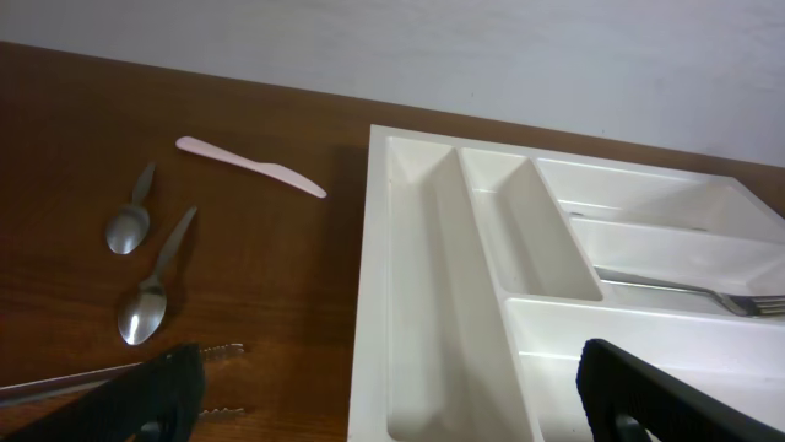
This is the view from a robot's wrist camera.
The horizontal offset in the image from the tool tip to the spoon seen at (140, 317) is 16cm left.
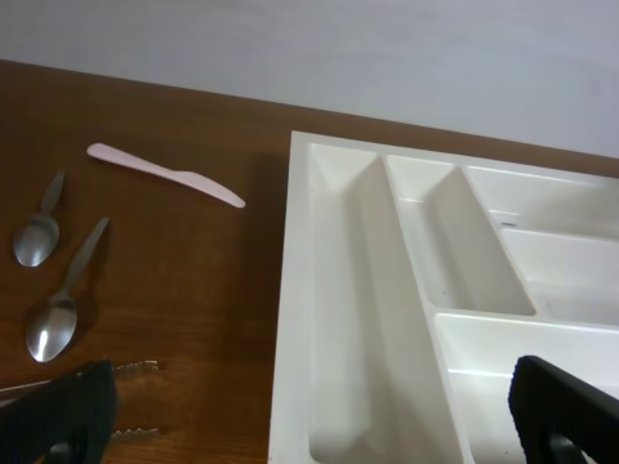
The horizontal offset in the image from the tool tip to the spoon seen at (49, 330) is 16cm left.
